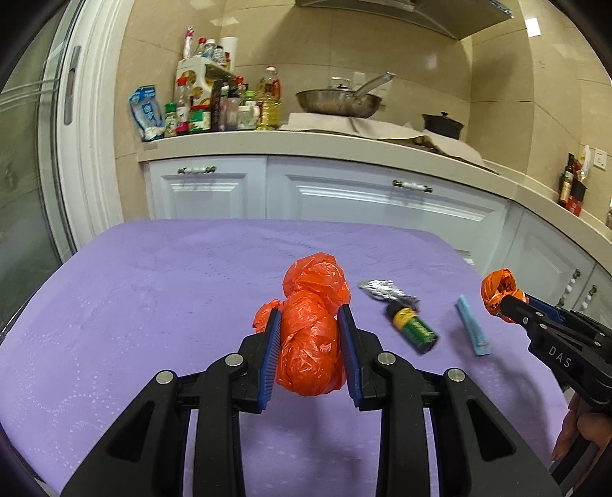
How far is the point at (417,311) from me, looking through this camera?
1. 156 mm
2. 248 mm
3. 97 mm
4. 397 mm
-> 2.
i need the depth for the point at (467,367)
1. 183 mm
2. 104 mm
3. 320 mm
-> 1.
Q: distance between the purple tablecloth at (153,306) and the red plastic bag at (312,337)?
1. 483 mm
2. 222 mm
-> 2.
